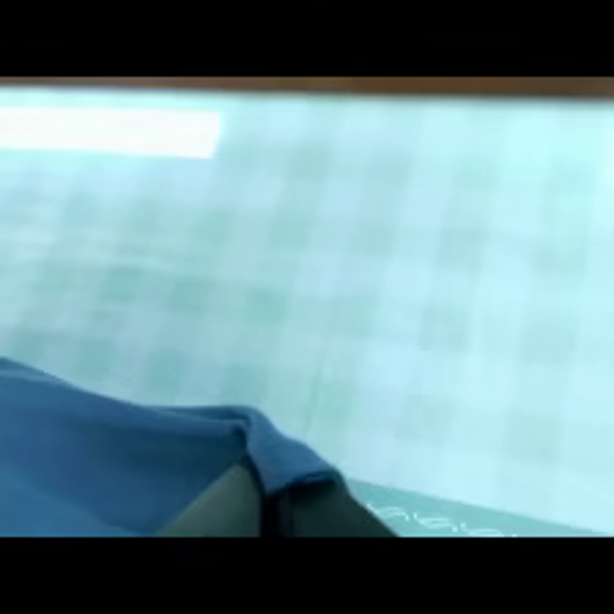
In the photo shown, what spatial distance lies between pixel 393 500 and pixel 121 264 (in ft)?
1.114

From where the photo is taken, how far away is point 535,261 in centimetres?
50.8

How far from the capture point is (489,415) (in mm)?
480

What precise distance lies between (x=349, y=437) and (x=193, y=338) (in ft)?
0.556

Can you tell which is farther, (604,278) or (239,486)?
(604,278)

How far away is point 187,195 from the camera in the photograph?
24.46 inches

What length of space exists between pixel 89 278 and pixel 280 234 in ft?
0.650

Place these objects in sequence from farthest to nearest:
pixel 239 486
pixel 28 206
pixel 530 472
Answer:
pixel 28 206
pixel 530 472
pixel 239 486

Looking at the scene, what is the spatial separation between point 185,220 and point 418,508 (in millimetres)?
342

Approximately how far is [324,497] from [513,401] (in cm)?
37.2

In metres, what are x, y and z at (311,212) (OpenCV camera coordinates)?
(0.041, -0.119, 0.578)

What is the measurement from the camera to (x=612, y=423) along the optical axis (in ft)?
1.487

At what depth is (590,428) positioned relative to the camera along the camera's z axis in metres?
0.456

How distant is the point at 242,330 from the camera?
56.0cm

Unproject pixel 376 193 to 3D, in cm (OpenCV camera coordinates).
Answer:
(10.0, -13.4, 56.7)

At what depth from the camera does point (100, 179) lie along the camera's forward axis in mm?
657

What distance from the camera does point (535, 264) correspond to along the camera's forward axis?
1.666ft

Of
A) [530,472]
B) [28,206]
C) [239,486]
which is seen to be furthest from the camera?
[28,206]

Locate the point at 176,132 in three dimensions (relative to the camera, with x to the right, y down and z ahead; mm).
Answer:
(-92, -215, 647)

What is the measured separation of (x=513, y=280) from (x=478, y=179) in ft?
0.329

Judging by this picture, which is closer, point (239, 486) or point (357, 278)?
point (239, 486)

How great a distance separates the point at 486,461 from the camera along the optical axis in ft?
1.537
